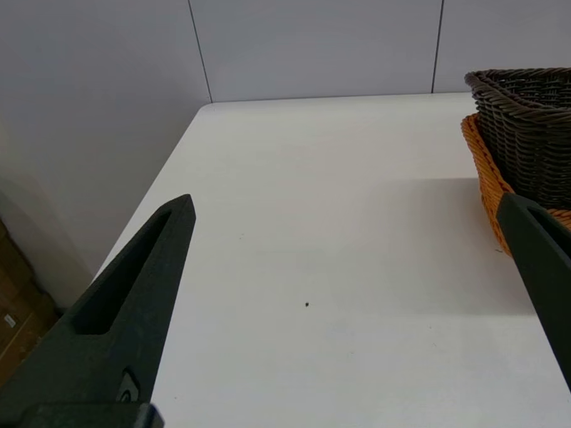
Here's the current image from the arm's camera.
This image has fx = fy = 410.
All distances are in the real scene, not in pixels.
Between pixel (74,163) and pixel (138,92), the distance is 24 centimetres.
Along the camera's viewing axis, pixel (491,334) is 32 centimetres out.
The distance from the camera to pixel (253,257) is 42 centimetres.
From the lens, pixel (138,92) is about 76 centimetres away.
Looking at pixel (441,370) and pixel (352,287), what sits nearer the lens is pixel (441,370).
Comparing pixel (74,163) with pixel (335,107), the nearer to the camera is pixel (335,107).
